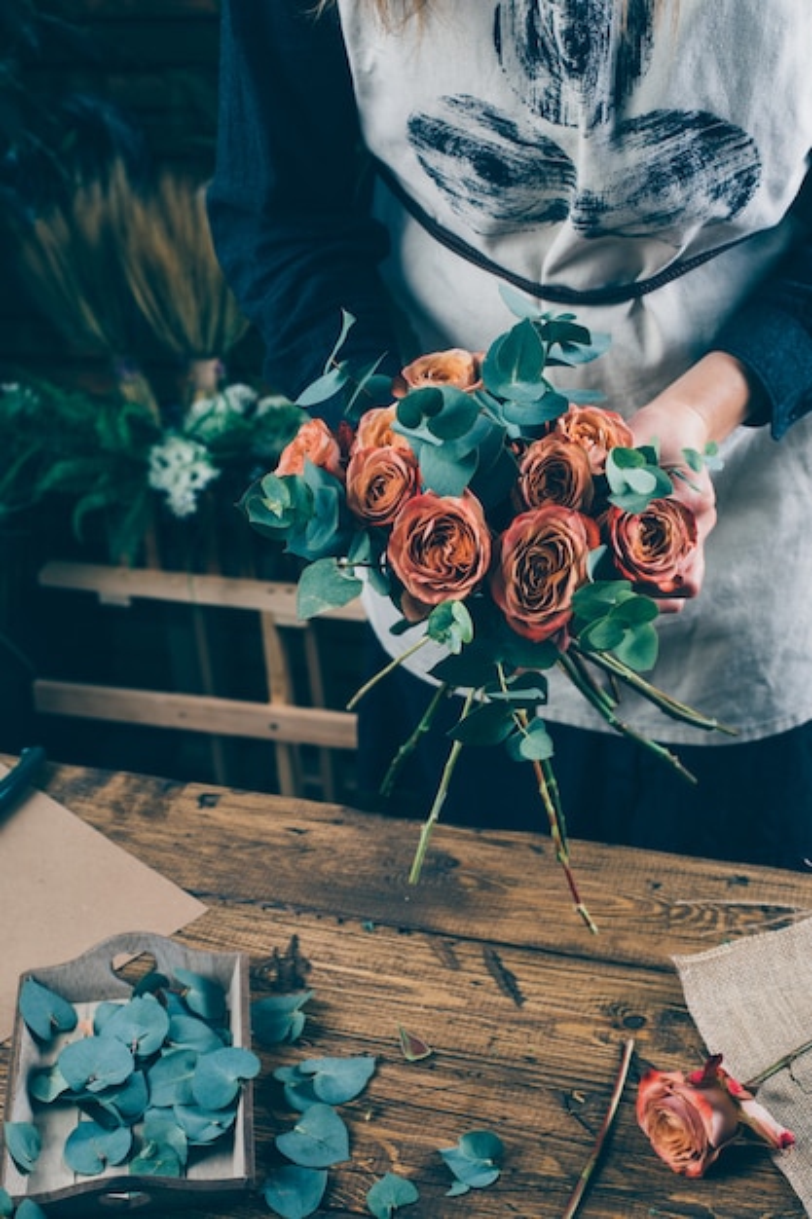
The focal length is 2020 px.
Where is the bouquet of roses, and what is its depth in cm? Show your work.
Pixel: (489, 532)
Opposite edges: (349, 316), (676, 766)
Span in pixels = √((676 - 349)² + (766 - 316)²) = 556 px
Actual span ≈ 34.4 cm
Distance = focal length × actual span / span in pixels = 2020 × 34.4 / 556 = 125.0 cm
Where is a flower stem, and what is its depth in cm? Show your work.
Pixel: (437, 801)
Opposite edges: (411, 883), (474, 690)
Span in pixels = √((474 - 411)² + (883 - 690)²) = 203 px
Actual span ≈ 13.3 cm
Distance = focal length × actual span / span in pixels = 2020 × 13.3 / 203 = 132.3 cm
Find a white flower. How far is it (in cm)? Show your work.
Pixel: (180, 472)
Opposite edges: (176, 437), (187, 515)
Span in pixels = √((187 - 176)² + (515 - 437)²) = 79 px
Actual span ≈ 8.5 cm
Distance = focal length × actual span / span in pixels = 2020 × 8.5 / 79 = 217.3 cm
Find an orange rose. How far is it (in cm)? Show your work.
Pixel: (700, 1116)
Opposite edges: (637, 1108), (793, 1136)
Span in pixels = √((793 - 637)² + (1136 - 1108)²) = 158 px
Actual span ≈ 9.7 cm
Distance = focal length × actual span / span in pixels = 2020 × 9.7 / 158 = 124.0 cm
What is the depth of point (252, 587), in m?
2.282
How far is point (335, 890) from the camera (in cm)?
147.2
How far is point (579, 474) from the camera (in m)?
1.242
